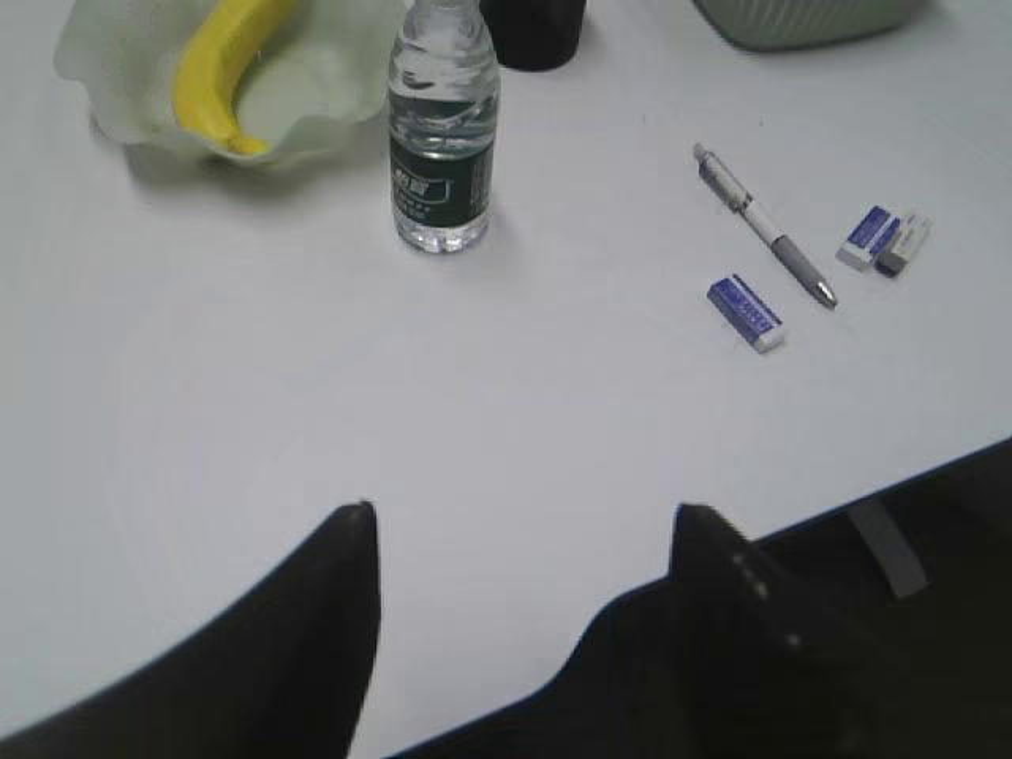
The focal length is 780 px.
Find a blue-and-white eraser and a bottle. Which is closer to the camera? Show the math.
Blue-and-white eraser: at (732, 296), depth ≈ 46.3 cm
Bottle: at (445, 70), depth ≈ 37.6 cm
Depths: 37.6 < 46.3
Closer: bottle
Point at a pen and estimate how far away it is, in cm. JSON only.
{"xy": [715, 173], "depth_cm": 52.8}
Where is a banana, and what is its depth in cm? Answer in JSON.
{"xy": [215, 59], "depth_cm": 49.6}
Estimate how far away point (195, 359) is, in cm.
41.9
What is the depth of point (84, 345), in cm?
41.6
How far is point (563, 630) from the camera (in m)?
0.359
